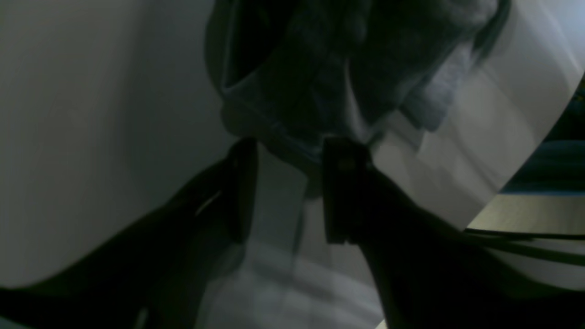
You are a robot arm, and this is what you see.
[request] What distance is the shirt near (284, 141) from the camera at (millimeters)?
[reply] Estimated at 118 mm.
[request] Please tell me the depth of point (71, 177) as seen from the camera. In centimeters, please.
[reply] 9.3 cm from the camera.
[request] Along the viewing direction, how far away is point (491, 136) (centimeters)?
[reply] Around 16.5 cm.
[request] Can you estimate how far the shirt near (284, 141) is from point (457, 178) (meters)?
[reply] My estimate is 0.113 m.
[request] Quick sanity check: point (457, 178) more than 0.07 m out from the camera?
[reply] yes
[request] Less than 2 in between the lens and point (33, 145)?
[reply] no
